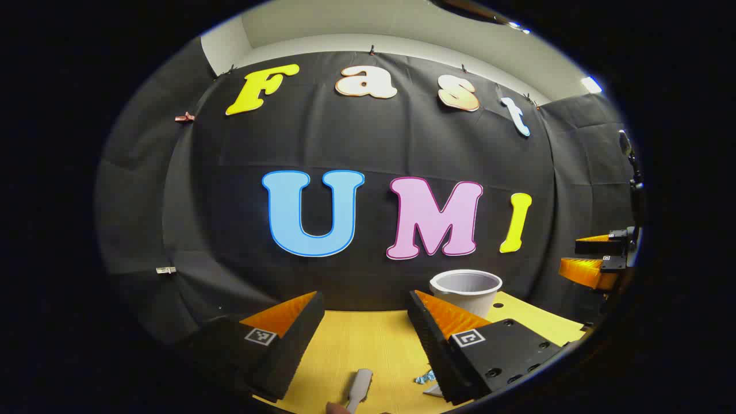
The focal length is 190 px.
If I'm looking through this camera, how far away is pixel (256, 325)?
0.07 m.
What depth would a depth sensor at the camera report for pixel (499, 128)?
0.45 m.
Please compute the straight-line distance between pixel (499, 128) and pixel (403, 97).
0.35 m.
Pixel (403, 97) — depth?
0.42 m.
How far back from the lens is pixel (506, 302)?
0.48 m.
Give me the range from the camera to pixel (411, 76).
0.43 m.
At what distance from the camera does pixel (349, 282) appear?
0.45 m.
For the log: distance between pixel (506, 302) and pixel (256, 325)?
0.80 m.
